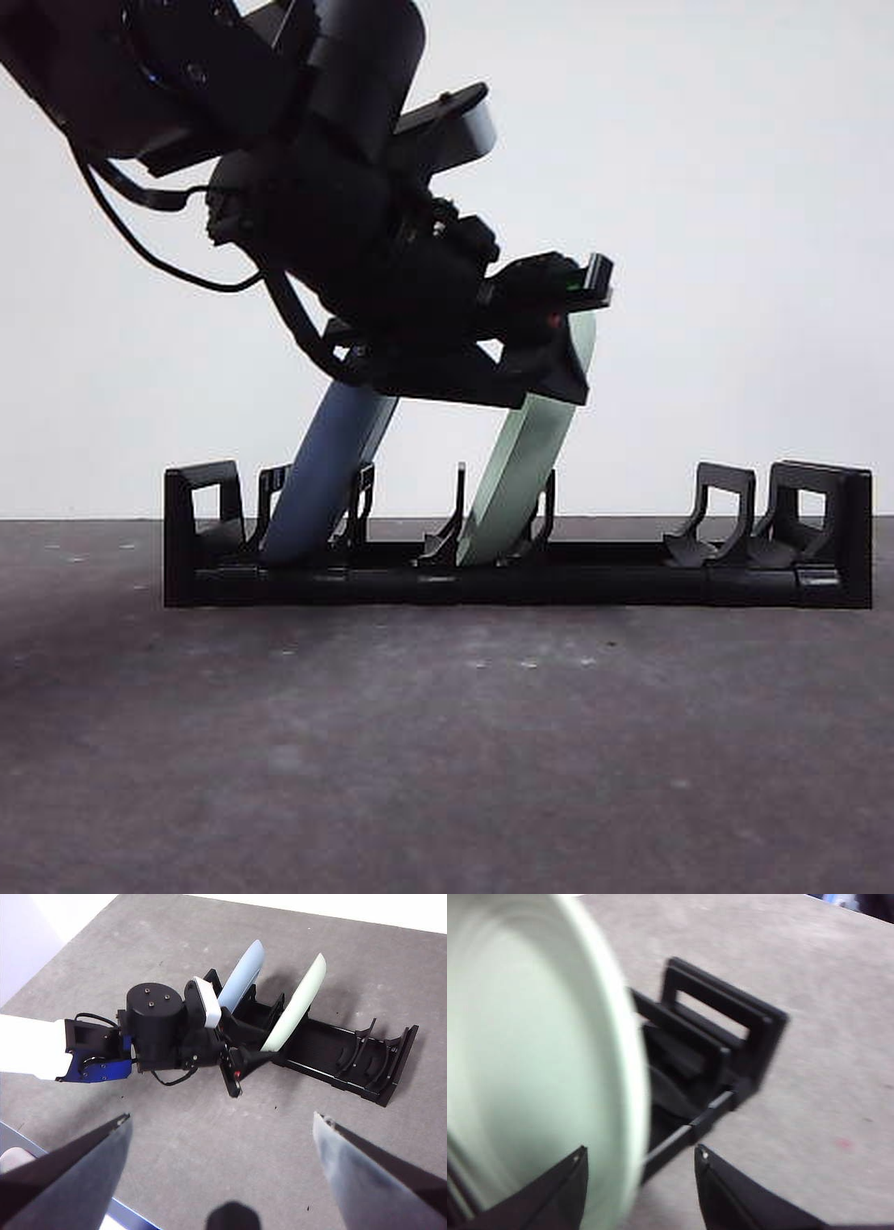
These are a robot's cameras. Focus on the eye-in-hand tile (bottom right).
Operator: How much distance separates the camera from the green plate at x=524, y=1050?
A) 183 mm
B) 817 mm
C) 386 mm
D) 86 mm
Robot: A
Operator: Along the gripper's own up/down axis, how far is the green plate at x=524, y=1050 from the gripper's pointing line?
A) up by 23 mm
B) down by 23 mm
Robot: A
Operator: Left or right: which way must the jaws travel to line up with the green plate at x=524, y=1050?
A) left
B) right
Robot: A
